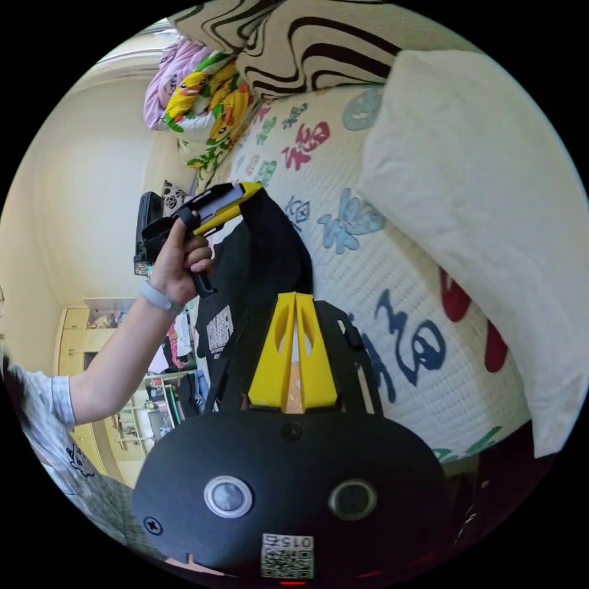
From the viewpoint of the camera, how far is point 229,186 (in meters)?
0.168

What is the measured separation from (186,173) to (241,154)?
1254 mm

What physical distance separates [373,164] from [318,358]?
14.1 cm

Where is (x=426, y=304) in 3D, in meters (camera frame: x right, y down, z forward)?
(0.099, 0.005, 0.108)

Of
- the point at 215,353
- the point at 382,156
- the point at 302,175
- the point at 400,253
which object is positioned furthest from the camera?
the point at 215,353

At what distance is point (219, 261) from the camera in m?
0.446

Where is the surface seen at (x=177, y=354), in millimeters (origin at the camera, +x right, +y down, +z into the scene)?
(-1076, 511, 1299)

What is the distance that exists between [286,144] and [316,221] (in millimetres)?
204

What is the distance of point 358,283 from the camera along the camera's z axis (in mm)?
153

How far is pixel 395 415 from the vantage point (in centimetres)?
11.7

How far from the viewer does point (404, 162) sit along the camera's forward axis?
0.079 meters

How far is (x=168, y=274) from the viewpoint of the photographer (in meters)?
0.187

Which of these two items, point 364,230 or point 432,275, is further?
point 364,230

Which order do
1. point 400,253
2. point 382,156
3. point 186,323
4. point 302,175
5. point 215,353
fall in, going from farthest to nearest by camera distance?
point 186,323, point 215,353, point 302,175, point 400,253, point 382,156

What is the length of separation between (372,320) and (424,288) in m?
0.052

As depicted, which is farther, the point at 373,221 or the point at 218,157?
the point at 218,157

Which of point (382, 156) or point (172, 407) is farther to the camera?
point (172, 407)

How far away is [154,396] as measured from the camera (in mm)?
1621

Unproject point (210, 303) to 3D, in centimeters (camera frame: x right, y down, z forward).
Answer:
(-28.7, 1.6, 53.3)

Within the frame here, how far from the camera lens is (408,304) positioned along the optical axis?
0.390 ft

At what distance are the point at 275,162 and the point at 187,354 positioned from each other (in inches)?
65.39

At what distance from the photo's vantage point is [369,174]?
0.108 metres

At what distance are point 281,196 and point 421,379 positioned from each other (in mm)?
297
